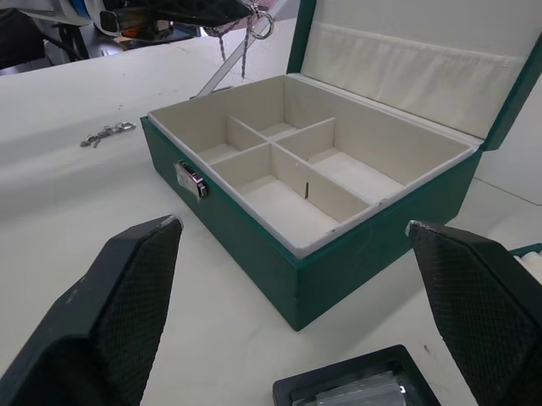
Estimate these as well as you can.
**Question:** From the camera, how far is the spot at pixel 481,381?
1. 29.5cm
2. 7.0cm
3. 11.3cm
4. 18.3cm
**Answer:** 2. 7.0cm

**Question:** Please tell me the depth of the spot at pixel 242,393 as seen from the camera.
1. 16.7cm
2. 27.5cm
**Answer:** 1. 16.7cm

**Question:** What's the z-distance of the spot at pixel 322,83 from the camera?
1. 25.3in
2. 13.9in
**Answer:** 2. 13.9in

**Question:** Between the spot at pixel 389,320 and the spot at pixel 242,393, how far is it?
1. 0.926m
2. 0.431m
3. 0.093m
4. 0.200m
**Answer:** 3. 0.093m

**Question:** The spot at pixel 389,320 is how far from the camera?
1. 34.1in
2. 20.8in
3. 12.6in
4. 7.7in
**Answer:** 4. 7.7in

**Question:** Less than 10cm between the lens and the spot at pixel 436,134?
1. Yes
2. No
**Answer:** 2. No

